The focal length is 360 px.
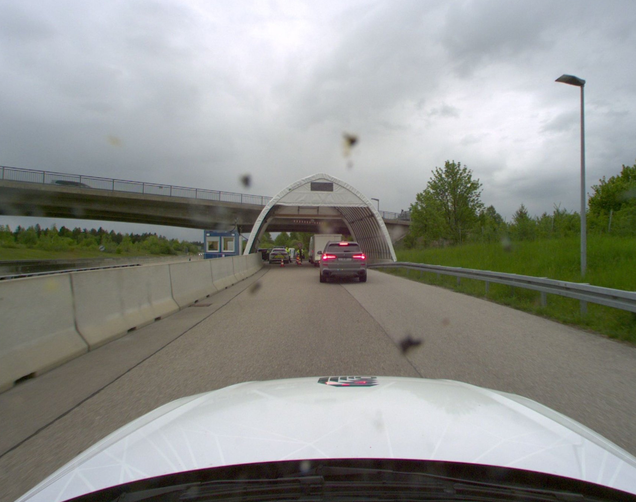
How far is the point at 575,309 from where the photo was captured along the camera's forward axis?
6958 millimetres

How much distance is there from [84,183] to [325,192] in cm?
2289

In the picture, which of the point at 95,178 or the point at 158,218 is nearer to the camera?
the point at 95,178

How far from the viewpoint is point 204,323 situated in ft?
24.3

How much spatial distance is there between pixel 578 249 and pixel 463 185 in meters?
31.7

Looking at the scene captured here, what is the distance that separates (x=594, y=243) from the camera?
11.1m

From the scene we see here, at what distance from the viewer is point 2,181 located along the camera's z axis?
30528mm

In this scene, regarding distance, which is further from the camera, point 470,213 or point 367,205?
point 470,213

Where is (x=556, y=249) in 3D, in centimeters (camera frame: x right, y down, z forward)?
(764, -4, 1100)

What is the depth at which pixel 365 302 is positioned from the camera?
373 inches

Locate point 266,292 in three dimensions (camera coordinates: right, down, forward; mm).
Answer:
(-1669, 1342, 12182)

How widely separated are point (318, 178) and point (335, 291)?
14981 mm

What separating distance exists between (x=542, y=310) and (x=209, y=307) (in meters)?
7.81

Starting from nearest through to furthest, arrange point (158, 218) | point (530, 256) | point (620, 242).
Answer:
point (620, 242)
point (530, 256)
point (158, 218)

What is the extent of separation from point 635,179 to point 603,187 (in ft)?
6.29

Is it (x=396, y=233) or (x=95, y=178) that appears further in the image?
(x=396, y=233)

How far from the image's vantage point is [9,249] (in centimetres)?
8477

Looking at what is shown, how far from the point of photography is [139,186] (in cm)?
3591

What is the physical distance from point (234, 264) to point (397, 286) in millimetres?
7487

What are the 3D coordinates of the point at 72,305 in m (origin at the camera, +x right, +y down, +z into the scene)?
(-3.55, 0.77, 5.54)

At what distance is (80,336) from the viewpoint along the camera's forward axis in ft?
18.3

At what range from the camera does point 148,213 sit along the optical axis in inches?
1498

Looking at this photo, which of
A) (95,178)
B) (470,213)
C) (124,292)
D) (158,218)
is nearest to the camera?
(124,292)
